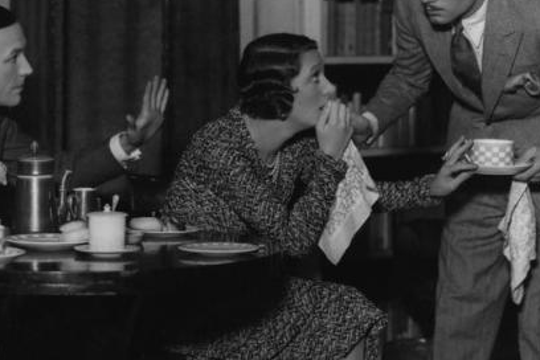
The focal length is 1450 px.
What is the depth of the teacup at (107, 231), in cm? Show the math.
Edge pixels: (107, 209), (107, 253)
Actual span ≈ 8.4 cm
Span in the image = 253 - 209 = 44 px
Depth = focal length * actual span / span in the image = 1450 * 8.4 / 44 = 276.8 cm
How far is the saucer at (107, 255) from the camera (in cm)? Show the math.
Edge pixels: (73, 251), (140, 252)
Actual span ≈ 12.7 cm
Span in the image = sqrt((140 - 73)^2 + (252 - 251)^2) = 67 px
Depth = focal length * actual span / span in the image = 1450 * 12.7 / 67 = 274.9 cm
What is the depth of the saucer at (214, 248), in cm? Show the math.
Edge pixels: (178, 248), (259, 248)
Actual span ≈ 15.5 cm
Span in the image = 259 - 178 = 81 px
Depth = focal length * actual span / span in the image = 1450 * 15.5 / 81 = 277.5 cm
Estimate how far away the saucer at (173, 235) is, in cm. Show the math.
Edge pixels: (140, 236), (199, 236)
Actual span ≈ 12.3 cm
Span in the image = 199 - 140 = 59 px
Depth = focal length * actual span / span in the image = 1450 * 12.3 / 59 = 302.3 cm
